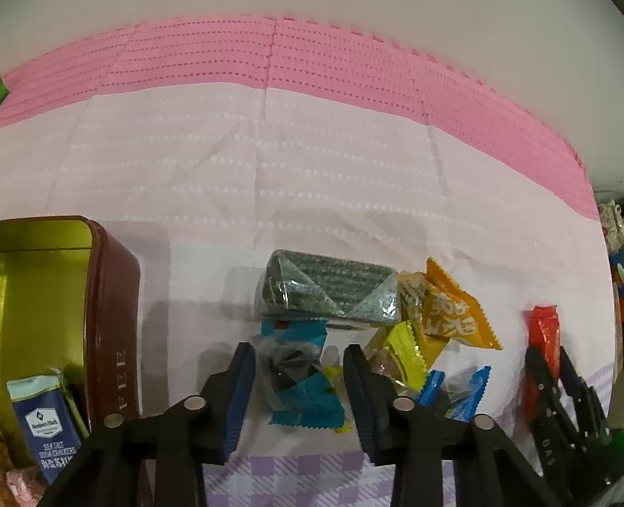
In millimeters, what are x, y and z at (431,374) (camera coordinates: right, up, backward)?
(63, -61, -124)

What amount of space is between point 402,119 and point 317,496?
0.271 m

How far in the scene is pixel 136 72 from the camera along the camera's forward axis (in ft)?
0.547

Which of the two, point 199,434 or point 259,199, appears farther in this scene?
point 259,199

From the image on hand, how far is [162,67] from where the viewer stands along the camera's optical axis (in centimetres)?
17.3

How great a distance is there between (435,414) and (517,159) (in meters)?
0.308

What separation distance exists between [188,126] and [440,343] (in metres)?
0.202

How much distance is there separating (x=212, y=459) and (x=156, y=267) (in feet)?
0.336

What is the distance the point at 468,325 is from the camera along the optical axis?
0.119 m

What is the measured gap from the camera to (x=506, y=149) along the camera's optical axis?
9.43 inches

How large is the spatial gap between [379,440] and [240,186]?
14.1 centimetres

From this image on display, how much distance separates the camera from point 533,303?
0.604ft

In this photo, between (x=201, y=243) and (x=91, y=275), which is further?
(x=201, y=243)

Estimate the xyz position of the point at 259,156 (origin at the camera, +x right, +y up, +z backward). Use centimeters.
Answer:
(-3.2, 6.0, -16.2)

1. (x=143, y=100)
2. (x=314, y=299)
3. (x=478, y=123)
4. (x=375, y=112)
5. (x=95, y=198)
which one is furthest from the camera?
(x=478, y=123)

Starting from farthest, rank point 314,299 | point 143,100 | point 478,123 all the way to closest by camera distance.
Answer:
1. point 478,123
2. point 143,100
3. point 314,299

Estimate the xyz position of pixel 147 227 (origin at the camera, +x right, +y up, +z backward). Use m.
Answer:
(-0.089, 0.016, -0.133)

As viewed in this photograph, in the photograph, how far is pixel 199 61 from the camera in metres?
0.181

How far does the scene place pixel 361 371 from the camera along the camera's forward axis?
0.301 ft

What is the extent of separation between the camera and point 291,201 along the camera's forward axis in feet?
0.515

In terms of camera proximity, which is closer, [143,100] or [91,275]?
[91,275]

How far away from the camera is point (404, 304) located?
134 mm

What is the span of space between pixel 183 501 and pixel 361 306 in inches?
3.75
